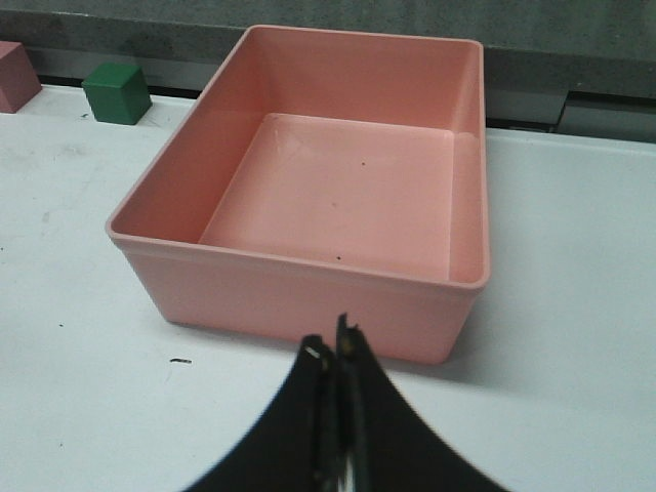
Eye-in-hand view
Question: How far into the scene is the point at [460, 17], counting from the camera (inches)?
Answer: 22 in

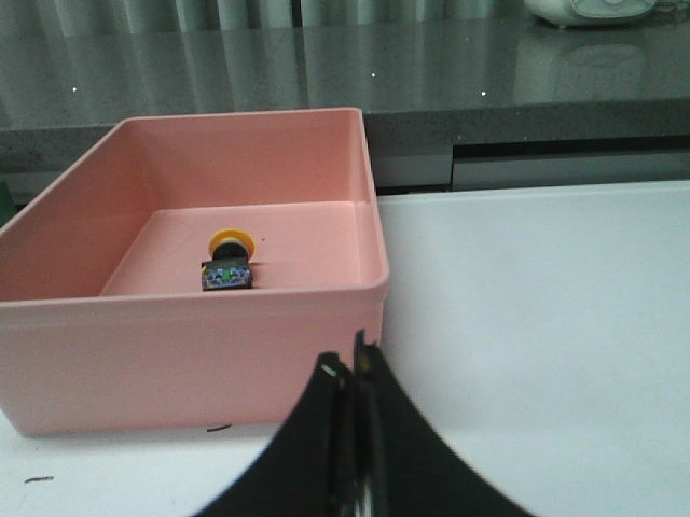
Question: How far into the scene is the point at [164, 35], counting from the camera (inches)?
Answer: 41 in

